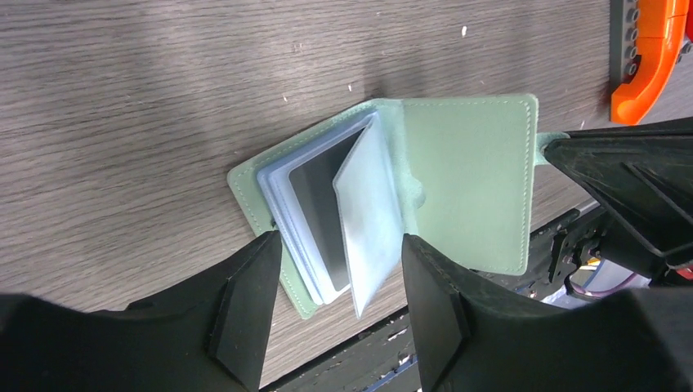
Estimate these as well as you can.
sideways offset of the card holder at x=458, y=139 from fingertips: Right 5.5 centimetres.
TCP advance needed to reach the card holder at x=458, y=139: 4.4 centimetres.
